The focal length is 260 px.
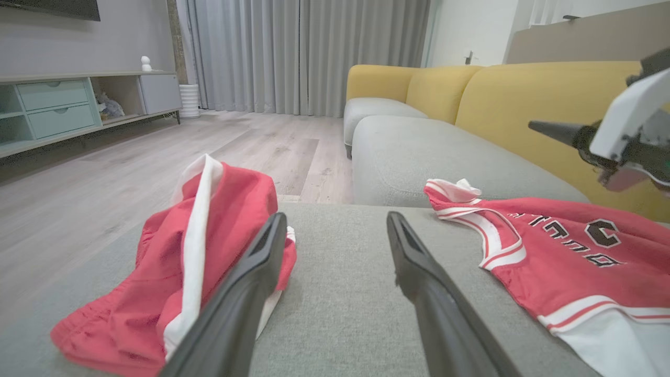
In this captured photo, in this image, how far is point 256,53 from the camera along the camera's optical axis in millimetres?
3182

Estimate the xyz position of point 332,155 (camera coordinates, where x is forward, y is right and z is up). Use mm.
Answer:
(1886, -22, 325)

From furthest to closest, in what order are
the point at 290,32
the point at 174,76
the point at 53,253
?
the point at 290,32 > the point at 174,76 > the point at 53,253

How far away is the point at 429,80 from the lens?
6.416 ft

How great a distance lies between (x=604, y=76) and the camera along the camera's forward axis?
66.5 cm

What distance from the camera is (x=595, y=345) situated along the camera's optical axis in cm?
19.5

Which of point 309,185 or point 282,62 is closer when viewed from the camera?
point 309,185

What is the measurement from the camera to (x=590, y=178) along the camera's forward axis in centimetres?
66.1

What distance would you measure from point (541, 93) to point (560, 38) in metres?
0.577

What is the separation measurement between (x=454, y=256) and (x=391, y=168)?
414 millimetres

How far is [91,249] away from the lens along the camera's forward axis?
0.817m

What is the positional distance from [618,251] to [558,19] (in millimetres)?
1779

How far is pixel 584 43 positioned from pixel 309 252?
149.8cm

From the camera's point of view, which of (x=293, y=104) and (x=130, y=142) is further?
(x=293, y=104)

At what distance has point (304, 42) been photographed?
312.7cm

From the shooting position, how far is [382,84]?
8.368 ft

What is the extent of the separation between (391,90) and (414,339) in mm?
2698

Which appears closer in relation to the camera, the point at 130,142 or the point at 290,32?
the point at 130,142

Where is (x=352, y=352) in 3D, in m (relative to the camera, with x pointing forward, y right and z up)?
(0.189, 0.013, -0.114)

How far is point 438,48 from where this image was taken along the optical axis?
2630mm

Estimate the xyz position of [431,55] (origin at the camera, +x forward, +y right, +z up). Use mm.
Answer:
(2837, 1085, 1624)

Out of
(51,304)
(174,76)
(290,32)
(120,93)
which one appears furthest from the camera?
(290,32)

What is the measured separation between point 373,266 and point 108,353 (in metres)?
0.225
